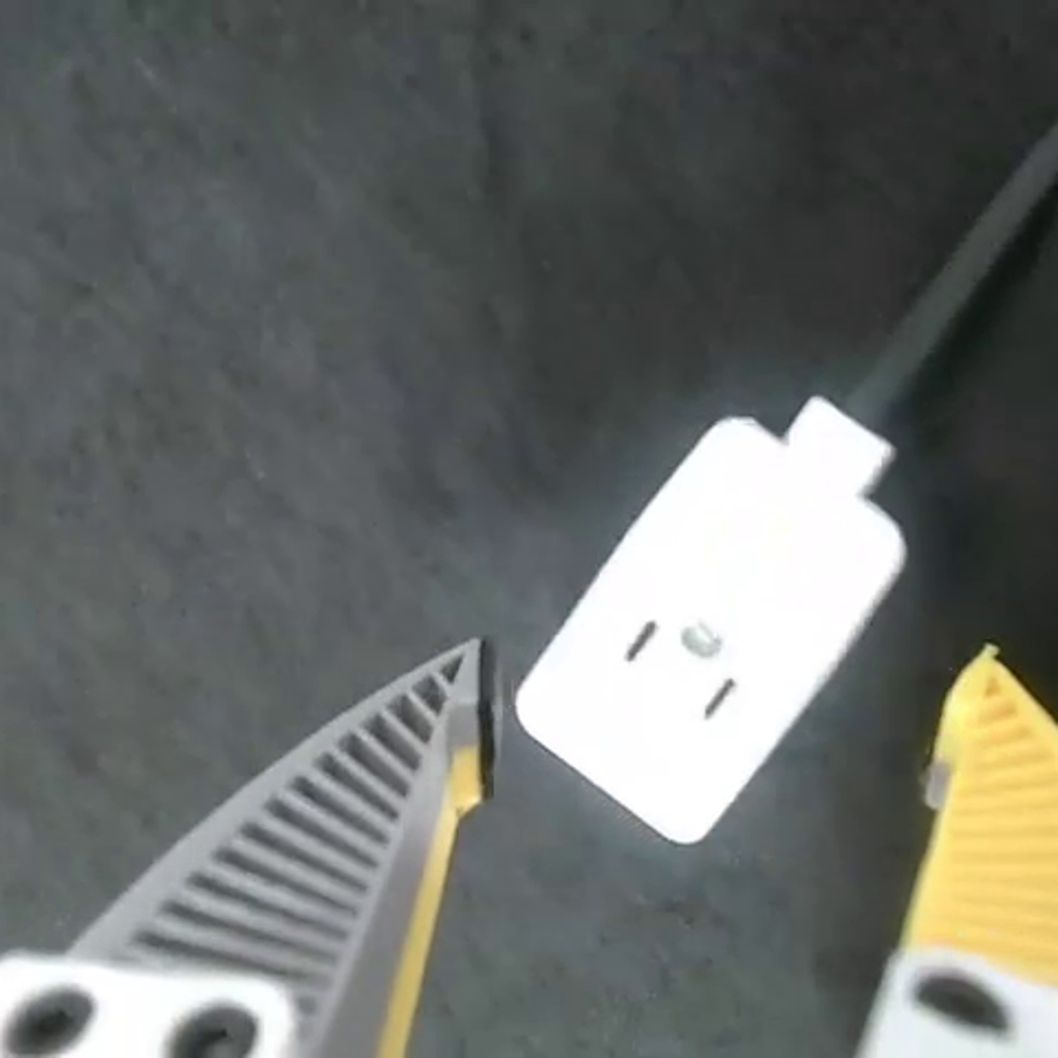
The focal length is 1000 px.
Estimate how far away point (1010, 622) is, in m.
0.133
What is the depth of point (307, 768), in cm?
9.8
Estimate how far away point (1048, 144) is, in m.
0.122
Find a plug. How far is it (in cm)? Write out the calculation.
Pixel: (737, 589)
Edge pixels: (598, 782), (858, 424)
Size in pixels = √((858 - 598)² + (782 - 424)²) = 442 px
True size ≈ 5.9 cm
Depth = focal length · true size / size in pixels = 1000 · 5.9 / 442 = 13.3 cm
